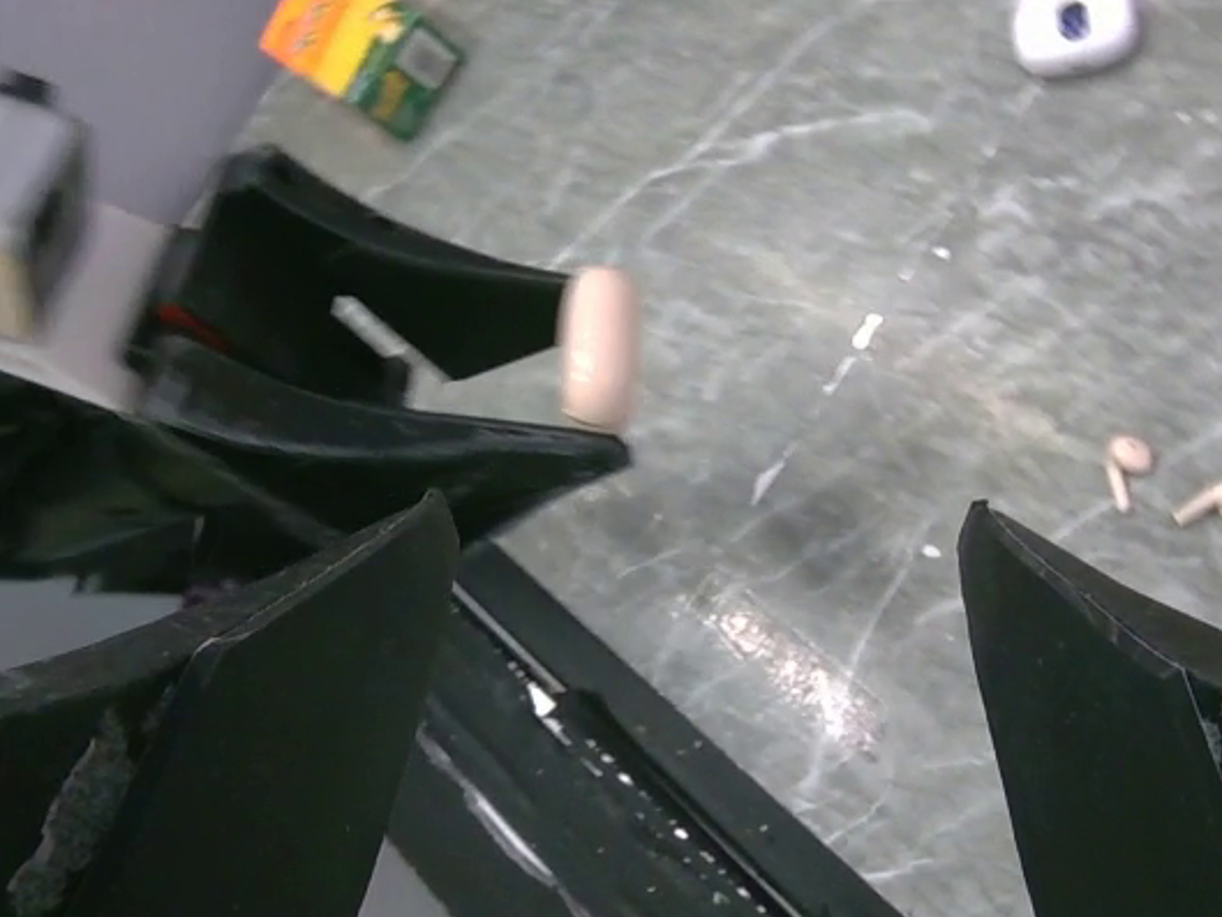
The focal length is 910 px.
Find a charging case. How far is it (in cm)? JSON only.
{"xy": [1075, 26], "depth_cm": 41.4}
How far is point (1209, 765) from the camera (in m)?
0.070
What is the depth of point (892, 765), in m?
0.396
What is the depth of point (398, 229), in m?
0.285
